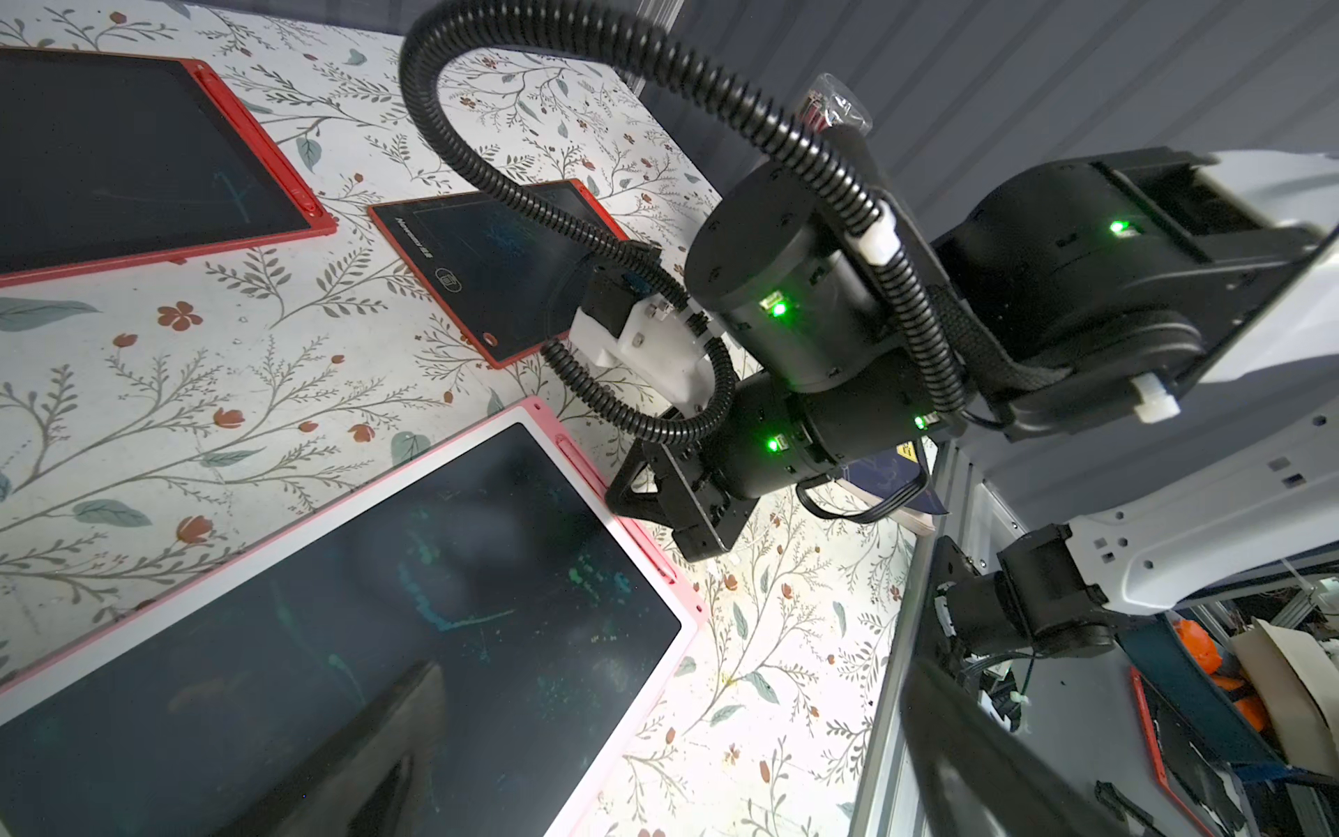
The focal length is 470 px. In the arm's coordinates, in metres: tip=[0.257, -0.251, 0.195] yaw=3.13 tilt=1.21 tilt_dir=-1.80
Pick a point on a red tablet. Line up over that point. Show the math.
Red tablet: at (146, 172)
Where the gripper would land: (474, 761)
Error right in the image ≈ -0.244 m
Error up in the image ≈ 0.244 m
Image right, in the arm's axes = (cos(yaw), sin(yaw)) = (cos(3.13), sin(3.13)) = (-1.000, 0.012)
Image up, in the arm's axes = (-sin(yaw), cos(yaw)) = (-0.012, -1.000)
Move = error right * image right + error up * image up = -0.244 * (-1.000, 0.012) + 0.244 * (-0.012, -1.000) = (0.241, -0.247) m
Goal = tip + move = (0.257, -0.251) + (0.241, -0.247) = (0.498, -0.498) m
Distance to move = sqrt(0.241^2 + (-0.247)^2) = 0.345 m
Lined up before moving (within 0.02 m)? 0.345 >= 0.02, so no
